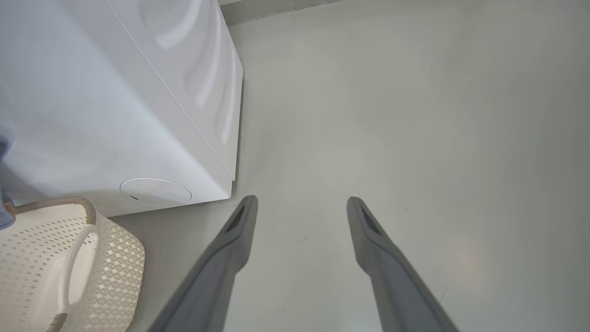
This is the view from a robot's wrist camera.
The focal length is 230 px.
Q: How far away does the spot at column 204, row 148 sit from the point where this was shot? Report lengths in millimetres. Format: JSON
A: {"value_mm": 325}
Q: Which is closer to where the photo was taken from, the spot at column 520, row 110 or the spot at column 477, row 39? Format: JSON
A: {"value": "spot at column 520, row 110"}
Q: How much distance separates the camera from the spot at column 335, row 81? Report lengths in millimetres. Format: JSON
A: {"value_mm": 529}
